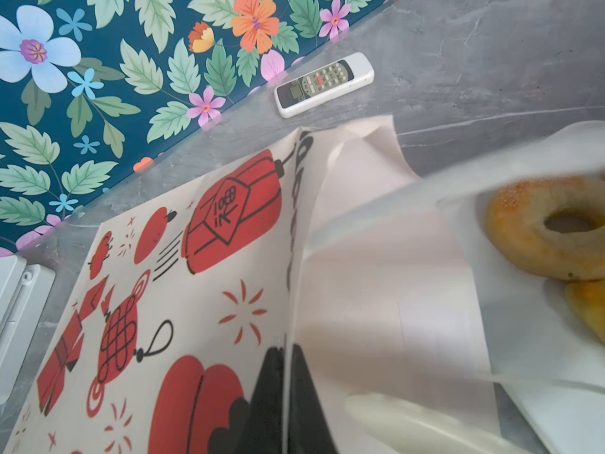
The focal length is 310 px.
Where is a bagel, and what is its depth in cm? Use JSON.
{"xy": [569, 228], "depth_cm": 23.8}
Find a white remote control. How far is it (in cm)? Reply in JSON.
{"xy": [347, 74], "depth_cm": 40.2}
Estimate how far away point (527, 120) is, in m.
0.314
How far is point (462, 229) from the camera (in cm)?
27.6
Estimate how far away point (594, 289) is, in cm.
20.9
